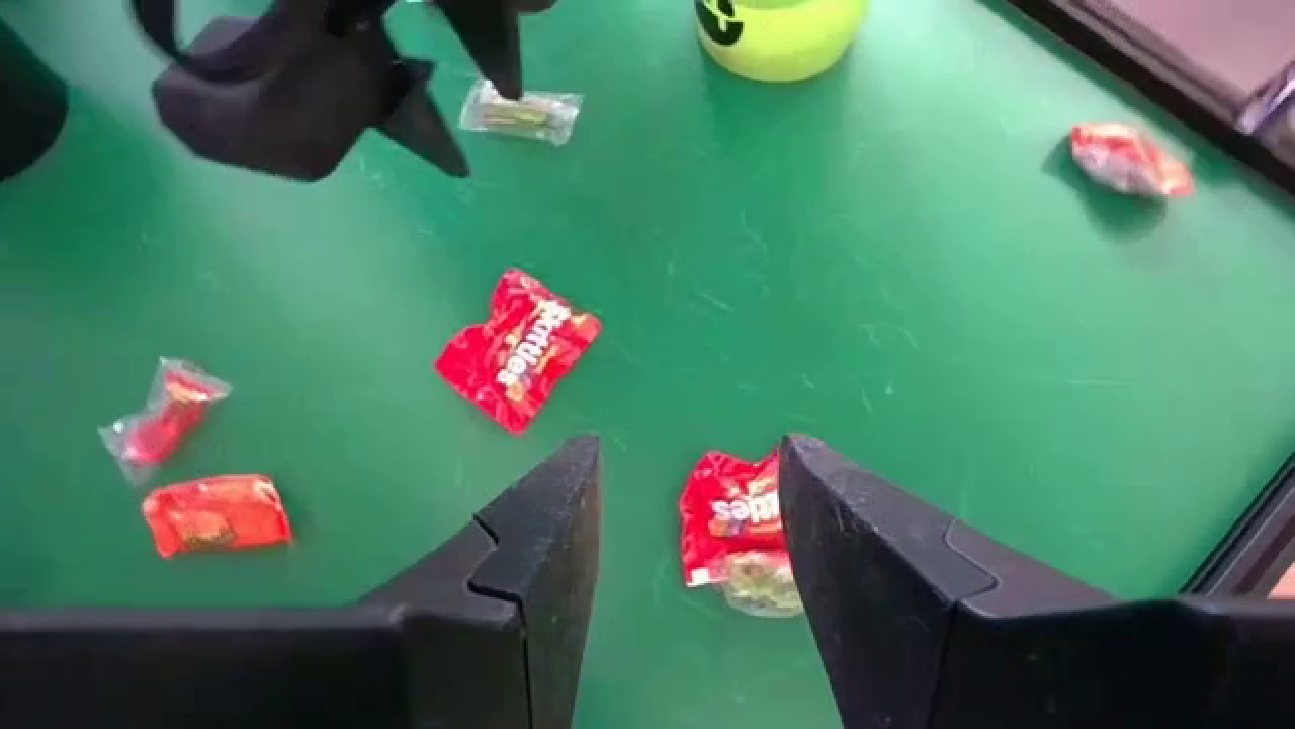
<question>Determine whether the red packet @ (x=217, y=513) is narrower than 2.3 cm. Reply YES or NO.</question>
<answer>NO</answer>
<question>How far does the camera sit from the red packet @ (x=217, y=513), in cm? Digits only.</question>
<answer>35.2</answer>
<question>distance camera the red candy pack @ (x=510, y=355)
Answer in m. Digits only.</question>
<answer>0.378</answer>
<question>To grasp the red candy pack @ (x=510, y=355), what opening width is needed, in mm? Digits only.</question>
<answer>53</answer>
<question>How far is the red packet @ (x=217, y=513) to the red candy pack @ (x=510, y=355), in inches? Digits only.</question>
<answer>7.0</answer>
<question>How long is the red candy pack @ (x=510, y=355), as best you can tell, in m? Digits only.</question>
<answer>0.077</answer>
